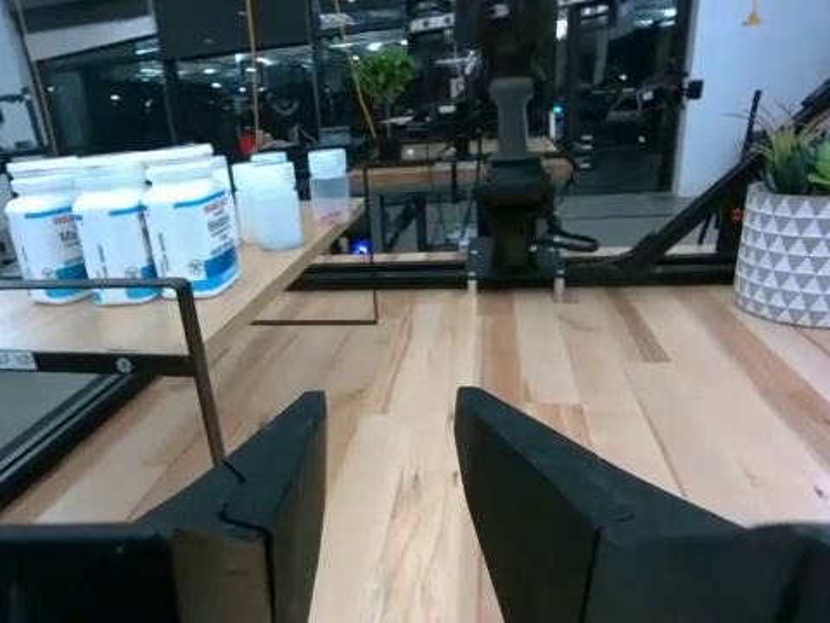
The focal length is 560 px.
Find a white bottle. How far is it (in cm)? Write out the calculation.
Position in the image: (196, 244)
Opposite edges: (178, 163), (205, 297)
Size in pixels = √((205 − 178)² + (297 − 163)²) = 137 px
Physical size ≈ 7.4 cm
Distance from the camera = focal length × physical size ÷ size in pixels = 560 × 7.4 ÷ 137 = 30.2 cm
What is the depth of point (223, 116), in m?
4.023
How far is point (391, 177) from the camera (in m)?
2.035
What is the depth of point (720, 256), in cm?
70.6
